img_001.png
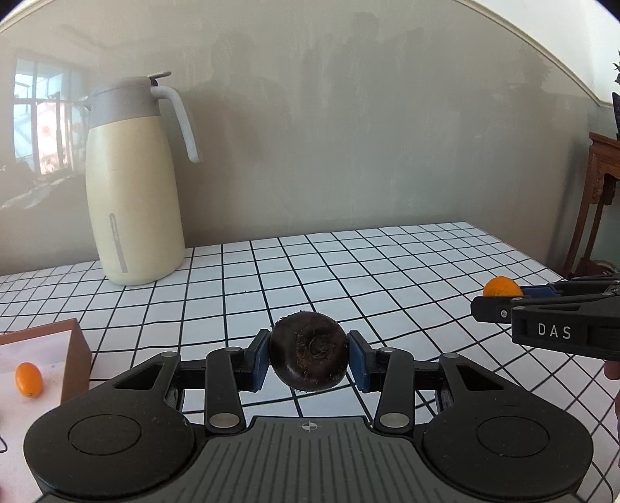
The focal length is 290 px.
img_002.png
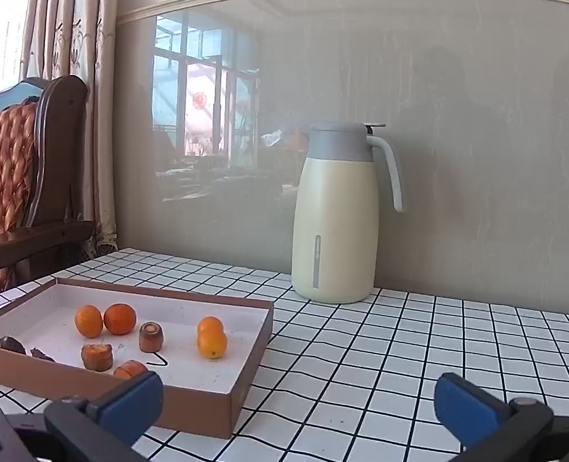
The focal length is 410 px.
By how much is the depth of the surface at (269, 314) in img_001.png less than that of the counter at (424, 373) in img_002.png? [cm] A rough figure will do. 13 cm
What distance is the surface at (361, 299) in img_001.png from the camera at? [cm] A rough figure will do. 33 cm
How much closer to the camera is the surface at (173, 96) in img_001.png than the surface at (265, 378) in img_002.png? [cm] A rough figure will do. 14 cm
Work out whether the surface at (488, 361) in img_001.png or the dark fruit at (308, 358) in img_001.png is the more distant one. the surface at (488, 361) in img_001.png
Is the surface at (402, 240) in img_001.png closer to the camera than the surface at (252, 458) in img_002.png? no
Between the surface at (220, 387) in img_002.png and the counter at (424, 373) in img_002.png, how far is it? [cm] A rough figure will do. 22 cm
